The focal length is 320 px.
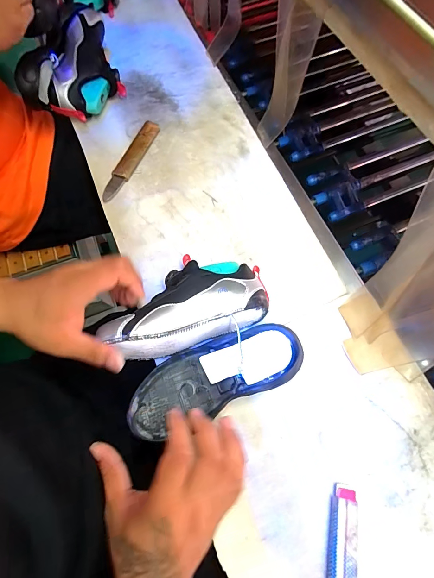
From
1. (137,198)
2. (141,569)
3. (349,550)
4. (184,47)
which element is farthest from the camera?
(184,47)

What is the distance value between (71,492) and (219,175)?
0.447 meters

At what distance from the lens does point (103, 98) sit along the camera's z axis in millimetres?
545

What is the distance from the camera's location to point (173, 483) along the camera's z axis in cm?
26.6

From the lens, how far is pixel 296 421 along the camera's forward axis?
1.205 ft

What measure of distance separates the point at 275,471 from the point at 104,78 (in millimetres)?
641

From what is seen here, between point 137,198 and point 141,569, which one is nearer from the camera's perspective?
point 141,569

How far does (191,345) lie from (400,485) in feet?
0.888

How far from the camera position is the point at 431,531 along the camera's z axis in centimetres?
32.3

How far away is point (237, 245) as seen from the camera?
0.453 meters

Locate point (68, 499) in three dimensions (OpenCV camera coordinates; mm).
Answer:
(-140, 198, 298)

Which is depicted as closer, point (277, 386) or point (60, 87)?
point (277, 386)

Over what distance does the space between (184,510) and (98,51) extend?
2.175 feet

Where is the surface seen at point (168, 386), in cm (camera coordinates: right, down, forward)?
(-5.7, 11.3, 37.0)

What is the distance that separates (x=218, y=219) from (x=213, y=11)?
1.697 feet

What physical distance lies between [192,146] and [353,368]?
415 mm

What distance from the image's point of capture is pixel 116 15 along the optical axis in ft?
2.190

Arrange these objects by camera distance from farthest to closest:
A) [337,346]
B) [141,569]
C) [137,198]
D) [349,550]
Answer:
[137,198], [337,346], [349,550], [141,569]

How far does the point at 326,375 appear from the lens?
0.383 meters

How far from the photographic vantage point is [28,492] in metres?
0.275

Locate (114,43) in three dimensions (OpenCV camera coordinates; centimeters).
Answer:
(-20.7, -49.6, 64.0)

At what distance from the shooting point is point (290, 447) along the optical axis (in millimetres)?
357

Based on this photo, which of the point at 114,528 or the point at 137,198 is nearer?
the point at 114,528
